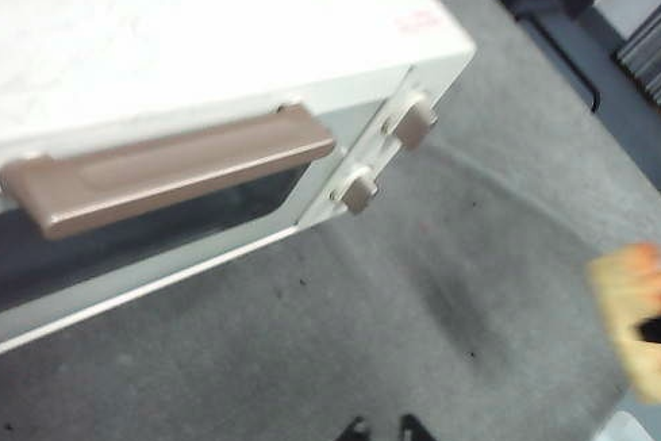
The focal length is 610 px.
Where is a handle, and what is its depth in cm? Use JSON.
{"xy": [80, 192], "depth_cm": 20.3}
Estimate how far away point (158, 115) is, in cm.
22.6
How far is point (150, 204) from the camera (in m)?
0.221
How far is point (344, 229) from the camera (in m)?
0.538
